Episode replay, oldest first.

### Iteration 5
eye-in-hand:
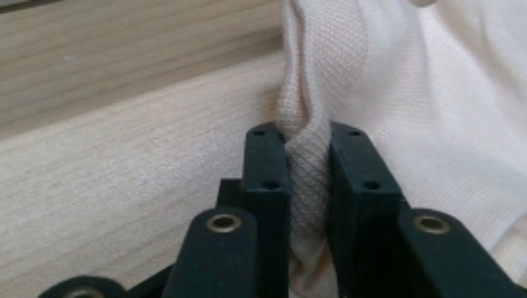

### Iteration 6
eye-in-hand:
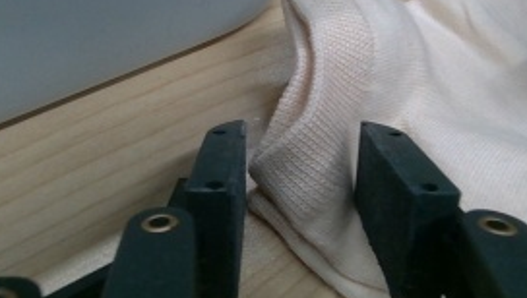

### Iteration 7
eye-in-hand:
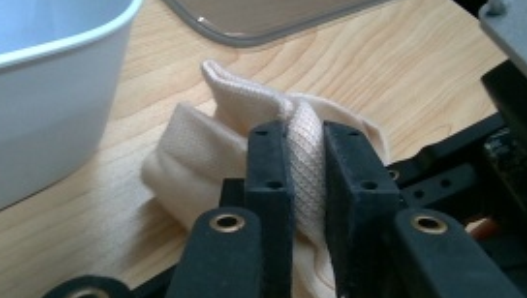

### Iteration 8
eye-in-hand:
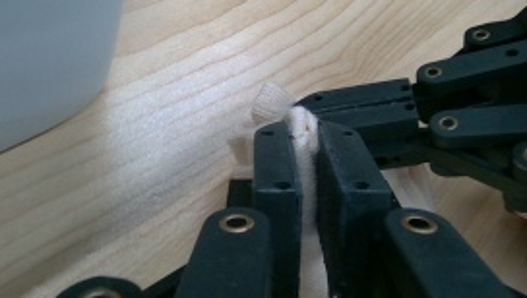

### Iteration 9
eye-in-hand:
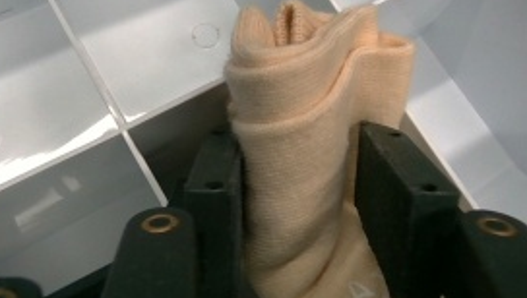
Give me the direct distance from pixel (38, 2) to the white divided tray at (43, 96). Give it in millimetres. About 36 mm.
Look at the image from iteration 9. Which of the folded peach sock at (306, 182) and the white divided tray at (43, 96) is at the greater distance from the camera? The white divided tray.
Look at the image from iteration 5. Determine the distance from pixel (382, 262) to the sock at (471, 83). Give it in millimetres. About 74 mm.
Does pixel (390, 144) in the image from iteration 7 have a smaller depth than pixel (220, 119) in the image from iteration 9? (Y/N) N.
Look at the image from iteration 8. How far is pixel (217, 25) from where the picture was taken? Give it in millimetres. About 193 mm.
